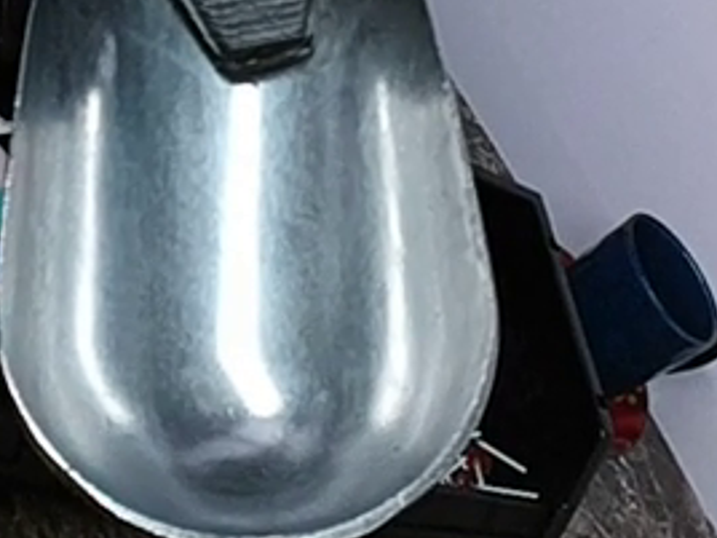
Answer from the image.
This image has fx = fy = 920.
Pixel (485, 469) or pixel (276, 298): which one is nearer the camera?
pixel (276, 298)
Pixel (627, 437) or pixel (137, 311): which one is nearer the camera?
pixel (137, 311)
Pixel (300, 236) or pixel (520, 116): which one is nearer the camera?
pixel (300, 236)
